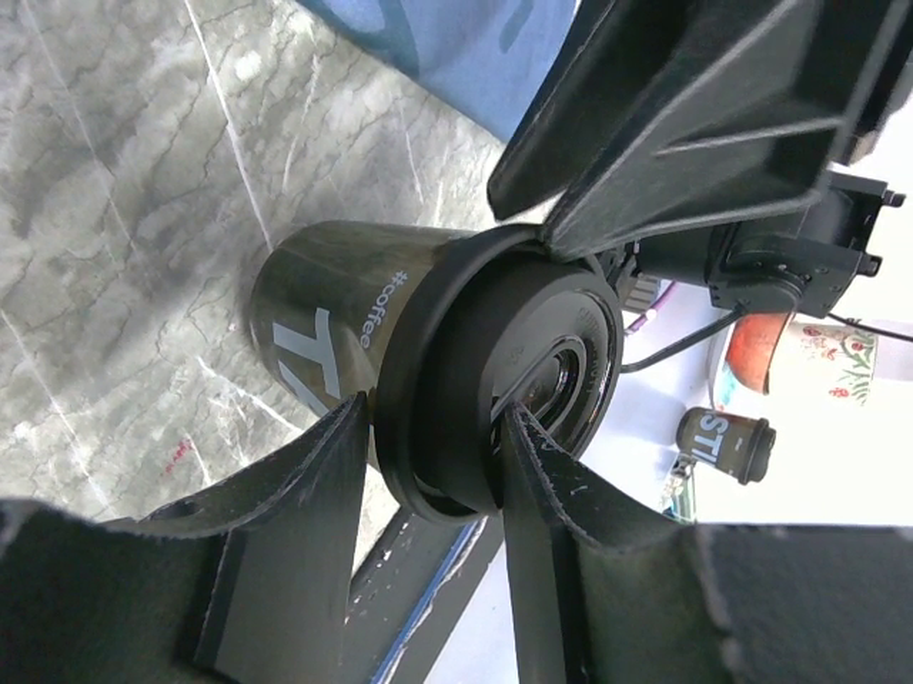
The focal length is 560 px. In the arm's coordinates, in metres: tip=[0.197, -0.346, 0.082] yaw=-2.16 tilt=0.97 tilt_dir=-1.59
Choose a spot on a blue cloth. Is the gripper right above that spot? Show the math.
Blue cloth: at (482, 53)
Going straight down, the gripper lands at: (266, 337)
Error right in the image ~ 0.114 m
Error up in the image ~ 0.094 m
Image right, in the arm's axes = (cos(yaw), sin(yaw)) = (cos(-2.16), sin(-2.16)) = (-0.556, -0.831)
Image up, in the arm's axes = (-sin(yaw), cos(yaw)) = (0.831, -0.556)
Move = error right * image right + error up * image up = 0.114 * (-0.556, -0.831) + 0.094 * (0.831, -0.556) = (0.015, -0.147) m
New position = tip + move = (0.197, -0.346) + (0.015, -0.147) = (0.212, -0.493) m
Distance to move = sqrt(0.015**2 + (-0.147)**2) = 0.148 m
Lined up (within 0.02 m)? 0.148 >= 0.02, so no
